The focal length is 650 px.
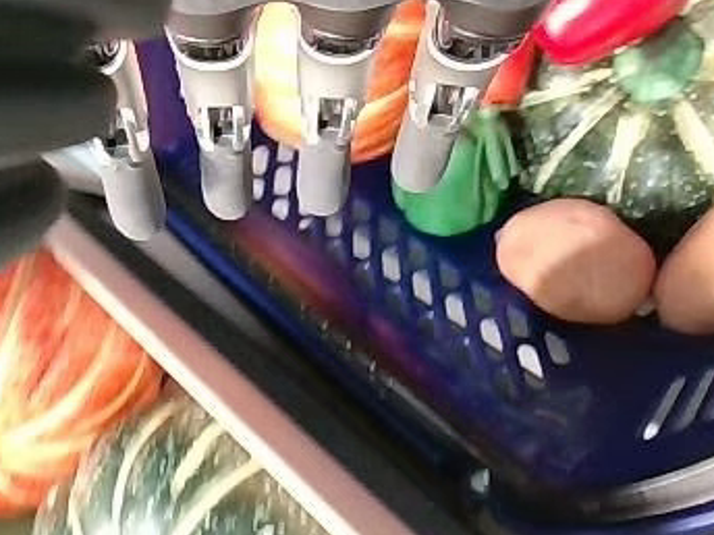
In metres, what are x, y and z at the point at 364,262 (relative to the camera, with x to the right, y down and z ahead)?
(0.004, -0.004, 0.470)

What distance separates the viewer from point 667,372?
40.0cm

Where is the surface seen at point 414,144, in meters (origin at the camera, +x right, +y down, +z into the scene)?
(0.014, -0.031, 0.180)

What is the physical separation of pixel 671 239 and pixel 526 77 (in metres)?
0.13

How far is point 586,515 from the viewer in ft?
1.01

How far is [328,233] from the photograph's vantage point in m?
0.49

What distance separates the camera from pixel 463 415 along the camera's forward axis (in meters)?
0.37

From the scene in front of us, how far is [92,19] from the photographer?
0.178ft

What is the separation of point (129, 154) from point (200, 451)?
0.22 metres

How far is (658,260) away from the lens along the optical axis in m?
0.43

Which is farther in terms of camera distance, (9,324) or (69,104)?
(9,324)

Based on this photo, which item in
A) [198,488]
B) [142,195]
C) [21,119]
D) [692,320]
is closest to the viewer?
[21,119]

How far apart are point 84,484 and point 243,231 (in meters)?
0.20

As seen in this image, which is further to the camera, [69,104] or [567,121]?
[567,121]

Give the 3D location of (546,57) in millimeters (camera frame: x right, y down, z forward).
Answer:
(111, -124, 443)

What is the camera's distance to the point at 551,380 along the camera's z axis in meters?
0.41

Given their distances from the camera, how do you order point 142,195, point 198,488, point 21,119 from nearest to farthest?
point 21,119 < point 142,195 < point 198,488

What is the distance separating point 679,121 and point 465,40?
326 millimetres

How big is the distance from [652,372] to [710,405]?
2.85 inches

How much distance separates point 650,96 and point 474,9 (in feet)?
1.13

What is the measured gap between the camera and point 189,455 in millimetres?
323

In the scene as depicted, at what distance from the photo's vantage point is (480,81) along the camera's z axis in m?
0.15

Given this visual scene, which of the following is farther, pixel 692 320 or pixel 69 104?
pixel 692 320
